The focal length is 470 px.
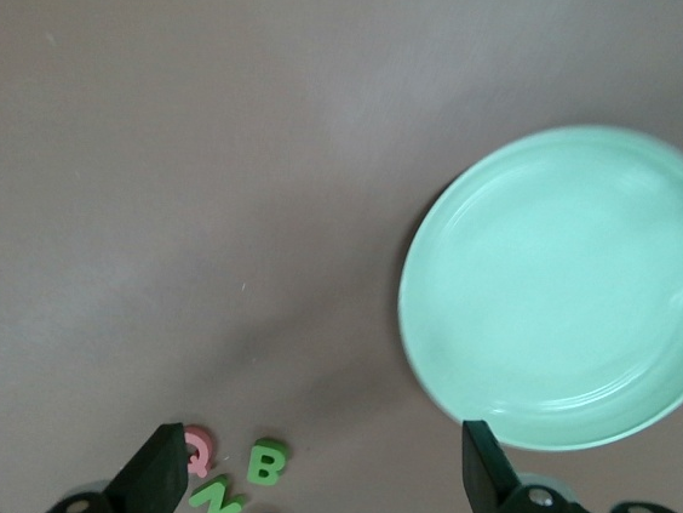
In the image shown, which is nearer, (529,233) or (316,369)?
(529,233)

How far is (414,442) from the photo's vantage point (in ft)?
1.067

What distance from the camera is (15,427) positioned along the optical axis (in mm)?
347

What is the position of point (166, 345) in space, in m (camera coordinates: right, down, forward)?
(-0.120, 0.061, 0.324)

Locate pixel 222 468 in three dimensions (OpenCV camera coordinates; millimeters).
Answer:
(-87, 155, 342)

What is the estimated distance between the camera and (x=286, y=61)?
28.0cm

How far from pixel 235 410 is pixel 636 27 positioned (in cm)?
34.8

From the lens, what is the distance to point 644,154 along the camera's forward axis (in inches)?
10.13

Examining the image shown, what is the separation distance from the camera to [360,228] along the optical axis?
29.7 centimetres

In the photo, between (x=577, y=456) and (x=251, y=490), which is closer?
(x=577, y=456)

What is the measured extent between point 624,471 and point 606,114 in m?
0.242

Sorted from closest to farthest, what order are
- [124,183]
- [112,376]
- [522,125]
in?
1. [522,125]
2. [124,183]
3. [112,376]

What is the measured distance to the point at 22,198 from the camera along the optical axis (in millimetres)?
311

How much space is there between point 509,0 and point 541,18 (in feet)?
0.071

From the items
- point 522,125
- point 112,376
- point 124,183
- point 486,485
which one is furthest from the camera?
point 112,376

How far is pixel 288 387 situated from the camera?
324 mm

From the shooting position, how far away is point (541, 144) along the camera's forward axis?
26.1 cm

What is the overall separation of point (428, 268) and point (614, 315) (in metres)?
0.125

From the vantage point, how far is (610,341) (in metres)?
0.297

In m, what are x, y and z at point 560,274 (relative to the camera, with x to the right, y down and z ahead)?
(0.138, 0.011, 0.291)

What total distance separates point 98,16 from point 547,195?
29.1cm

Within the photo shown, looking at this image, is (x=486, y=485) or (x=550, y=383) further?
(x=550, y=383)

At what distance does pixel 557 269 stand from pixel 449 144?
104mm
